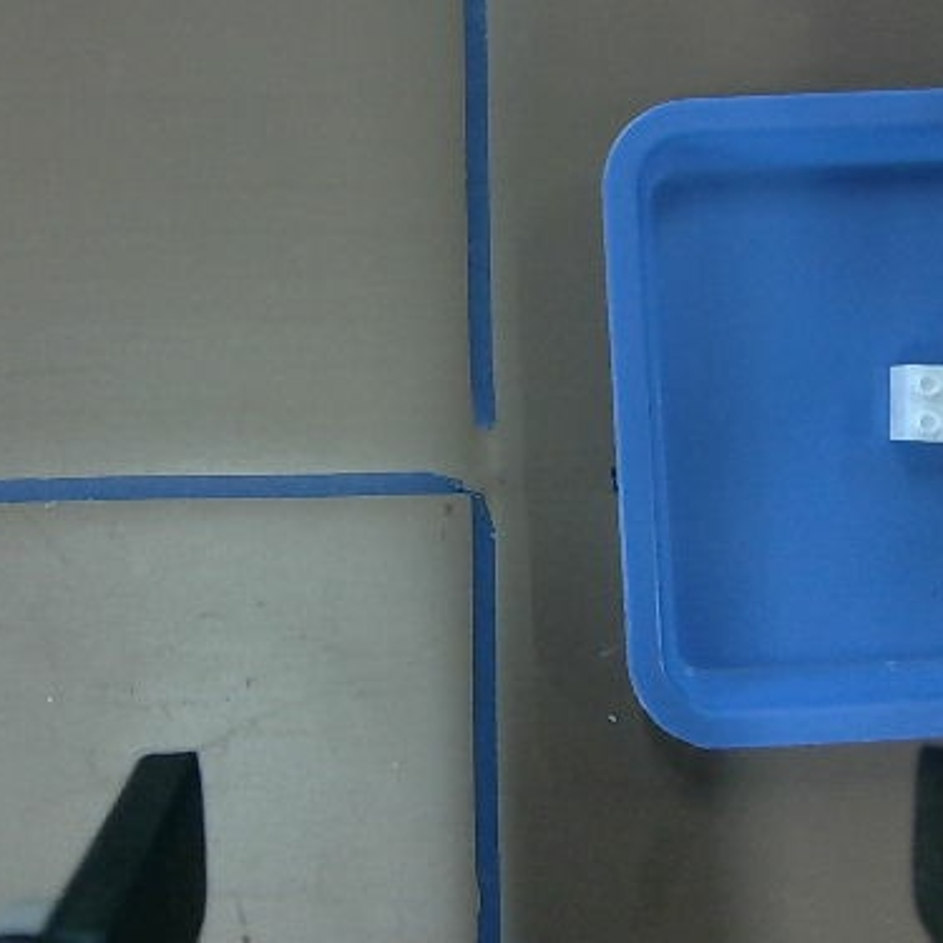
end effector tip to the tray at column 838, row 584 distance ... 0.375 meters
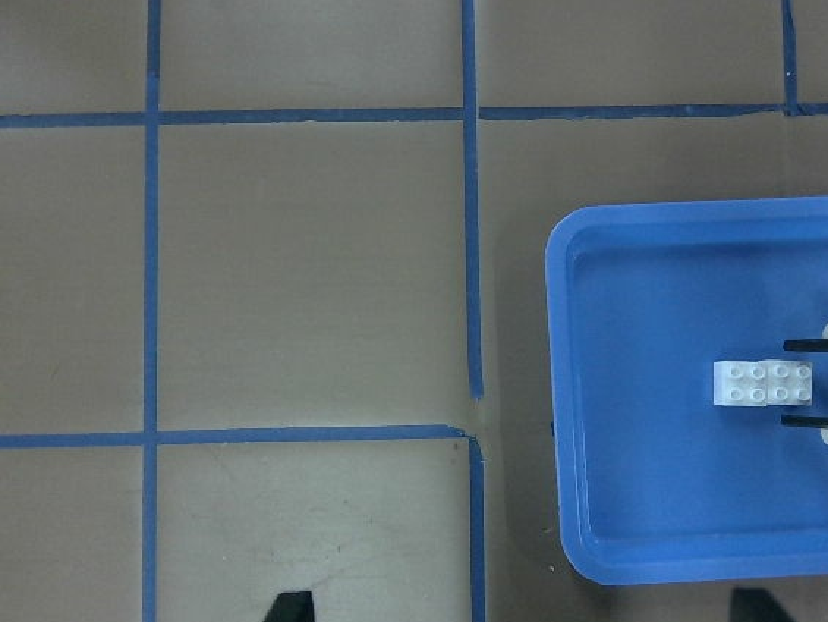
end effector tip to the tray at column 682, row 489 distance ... 0.373 meters
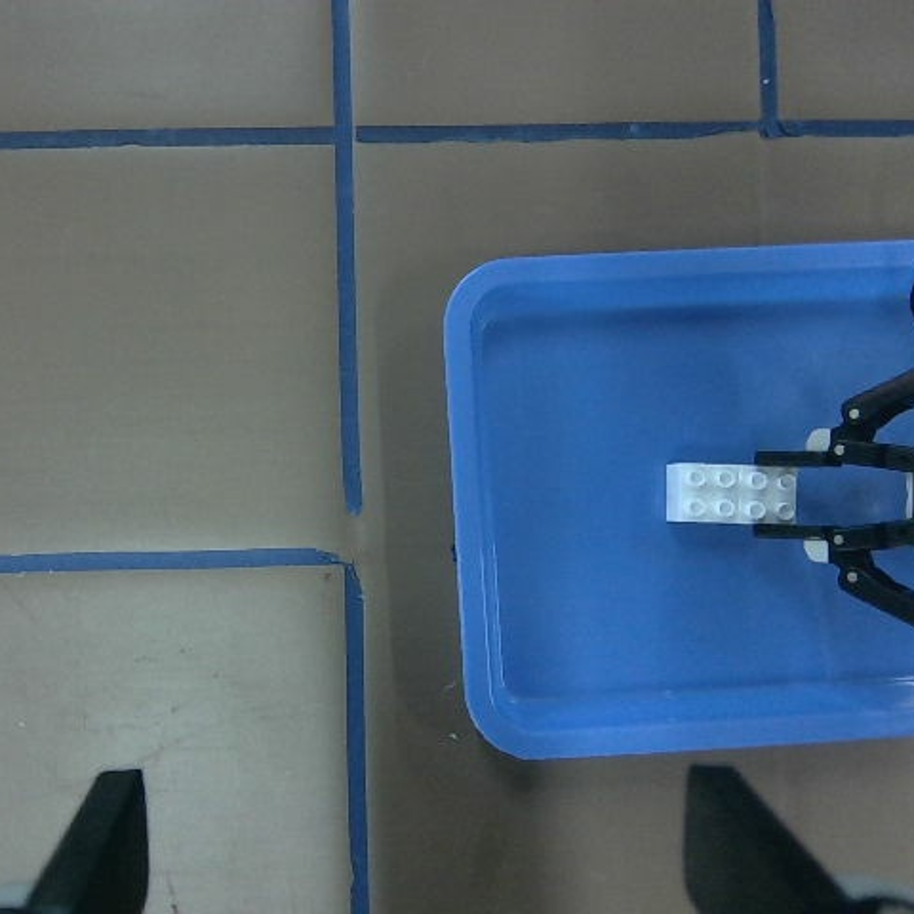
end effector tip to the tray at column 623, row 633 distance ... 0.365 meters
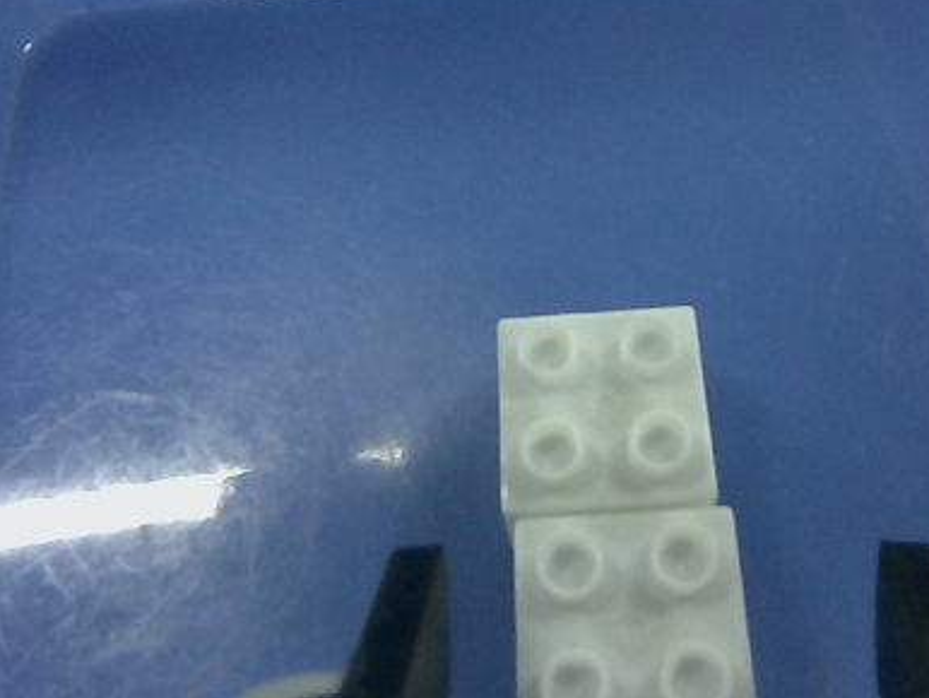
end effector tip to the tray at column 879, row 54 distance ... 0.125 meters
